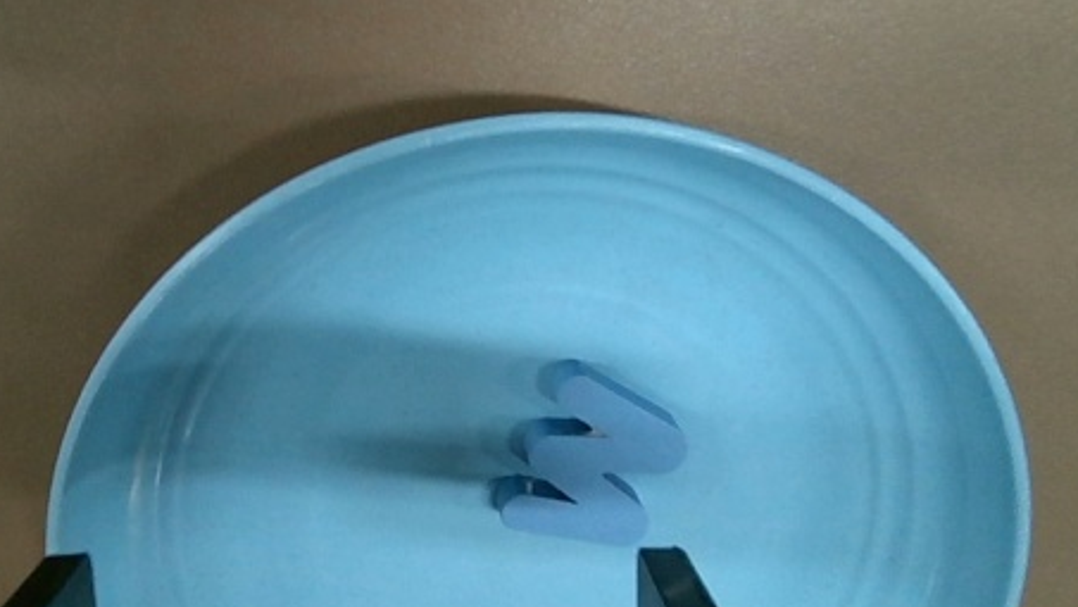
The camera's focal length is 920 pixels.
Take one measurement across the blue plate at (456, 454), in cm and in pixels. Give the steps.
Actual size ≈ 18.2 cm
Edge pixels: (63, 454), (1022, 454)
Size in pixels = 1022 − 63 = 959 px
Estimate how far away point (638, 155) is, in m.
0.170
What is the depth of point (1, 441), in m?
0.199
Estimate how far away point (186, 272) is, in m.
0.160
